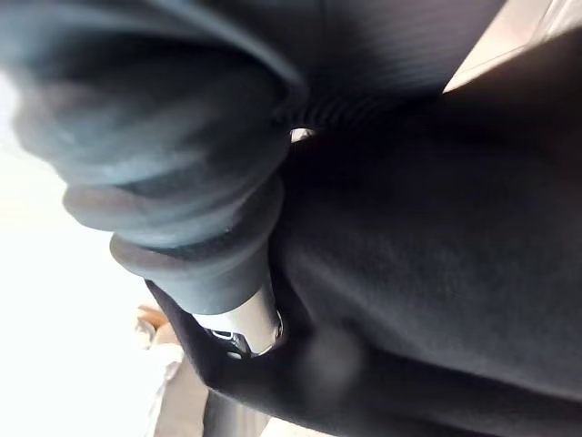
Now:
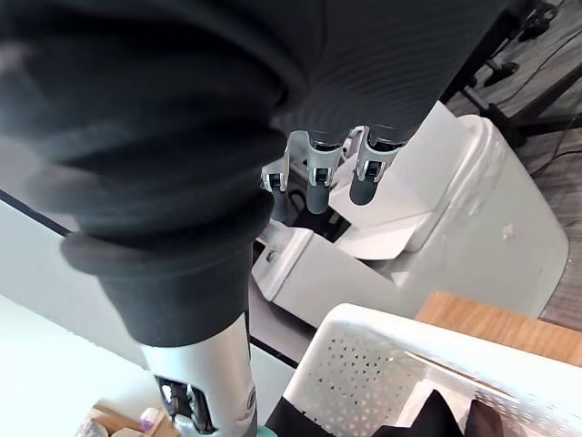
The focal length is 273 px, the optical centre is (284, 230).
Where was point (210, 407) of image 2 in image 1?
on the gripper
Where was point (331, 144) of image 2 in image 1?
moved
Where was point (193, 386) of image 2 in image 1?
on the gripper
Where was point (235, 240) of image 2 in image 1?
on the gripper
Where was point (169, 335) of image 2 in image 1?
on the gripper
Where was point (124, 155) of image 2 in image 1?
on the gripper
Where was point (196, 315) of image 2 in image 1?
on the gripper
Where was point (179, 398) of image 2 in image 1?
on the gripper
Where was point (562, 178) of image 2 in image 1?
out of view
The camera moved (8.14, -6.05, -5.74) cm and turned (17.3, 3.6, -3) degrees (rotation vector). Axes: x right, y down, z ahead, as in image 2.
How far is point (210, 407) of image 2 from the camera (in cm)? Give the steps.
In image 1: it moves with the camera, so can't triangulate
Depth ≈ 7.2 cm
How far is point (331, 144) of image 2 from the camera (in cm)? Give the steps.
In image 1: it moved, so can't triangulate
Depth ≈ 13.9 cm
